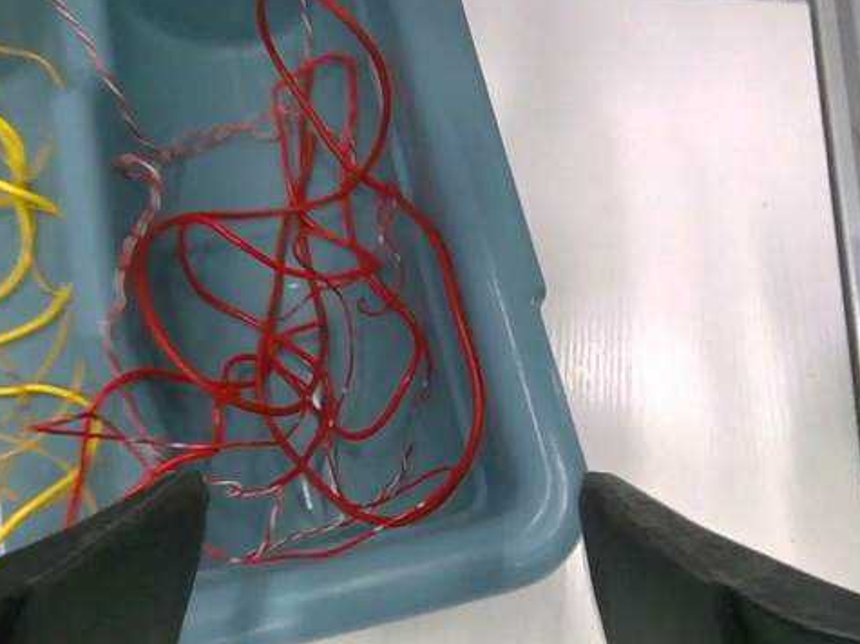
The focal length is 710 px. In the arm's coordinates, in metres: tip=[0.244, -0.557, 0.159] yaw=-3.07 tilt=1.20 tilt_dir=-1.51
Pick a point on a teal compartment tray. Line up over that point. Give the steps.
Teal compartment tray: pixel (171, 26)
Going straight down, the gripper lands at: (394, 525)
Error right in the picture ≈ -0.100 m
Error up in the picture ≈ 0.226 m
Picture right, in the arm's axes = (cos(yaw), sin(yaw)) = (cos(-3.07), sin(-3.07)) = (-0.997, -0.072)
Picture up, in the arm's axes = (-sin(yaw), cos(yaw)) = (0.072, -0.997)
Move = error right × picture right + error up × picture up = -0.100 × (-0.997, -0.072) + 0.226 × (0.072, -0.997) = (0.116, -0.218) m
New position = tip + move = (0.244, -0.557) + (0.116, -0.218) = (0.360, -0.775) m
Length of the move = √(0.116² + (-0.218)²) = 0.247 m
Lined up to begin with (within 0.02 m)? 0.247 ≥ 0.02, so no
